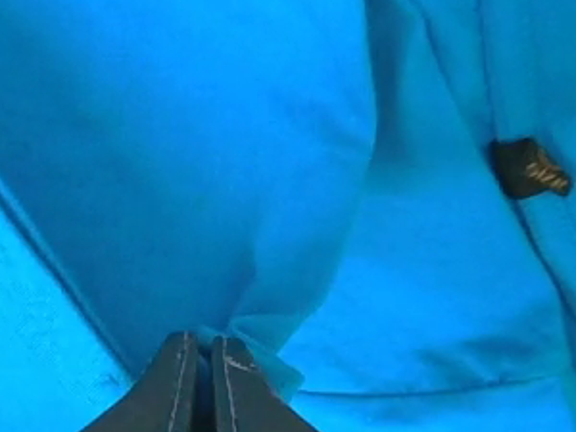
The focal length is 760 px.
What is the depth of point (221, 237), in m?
0.21
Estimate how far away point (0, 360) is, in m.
0.29
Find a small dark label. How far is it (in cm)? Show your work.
Position in the image: (540, 166)
Endpoints: (494, 172), (559, 164)
Apparent span = √((559 − 494)² + (172 − 164)²) = 65 px
Actual span ≈ 1.5 cm
Distance from the camera = focal length × actual span ÷ apparent span = 760 × 1.5 ÷ 65 = 17.5 cm
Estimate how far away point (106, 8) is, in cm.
19.7
